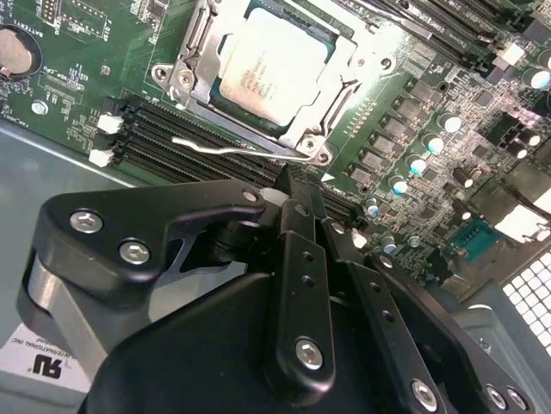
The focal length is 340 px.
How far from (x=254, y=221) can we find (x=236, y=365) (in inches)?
2.06

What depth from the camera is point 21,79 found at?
0.561 ft

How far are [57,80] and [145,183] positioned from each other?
0.221ft

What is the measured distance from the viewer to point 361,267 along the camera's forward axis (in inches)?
3.93

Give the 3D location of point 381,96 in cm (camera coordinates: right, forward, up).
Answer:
(5.4, 17.1, 5.5)

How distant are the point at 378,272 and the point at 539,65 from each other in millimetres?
139

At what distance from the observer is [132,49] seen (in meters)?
0.16

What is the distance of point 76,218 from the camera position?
69 millimetres

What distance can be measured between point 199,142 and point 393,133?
0.10m

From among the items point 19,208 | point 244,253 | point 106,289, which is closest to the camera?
point 106,289

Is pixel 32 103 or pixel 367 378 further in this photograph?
pixel 32 103

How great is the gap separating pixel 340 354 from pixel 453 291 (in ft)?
0.54

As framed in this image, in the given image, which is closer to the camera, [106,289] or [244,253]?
[106,289]

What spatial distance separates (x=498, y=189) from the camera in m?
0.19

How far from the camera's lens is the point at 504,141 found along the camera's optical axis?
17.3 centimetres

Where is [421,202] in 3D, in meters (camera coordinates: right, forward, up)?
(0.088, 0.203, 0.002)

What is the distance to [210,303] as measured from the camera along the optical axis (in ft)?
0.24

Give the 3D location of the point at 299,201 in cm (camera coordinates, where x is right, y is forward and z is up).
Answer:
(0.9, 12.7, 0.1)

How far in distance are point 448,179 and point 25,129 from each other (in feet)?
0.78

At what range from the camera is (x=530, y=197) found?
0.563ft

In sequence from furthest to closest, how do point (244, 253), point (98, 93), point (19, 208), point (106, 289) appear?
point (98, 93), point (19, 208), point (244, 253), point (106, 289)

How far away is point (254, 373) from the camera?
2.43 inches

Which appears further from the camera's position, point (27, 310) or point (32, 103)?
point (32, 103)
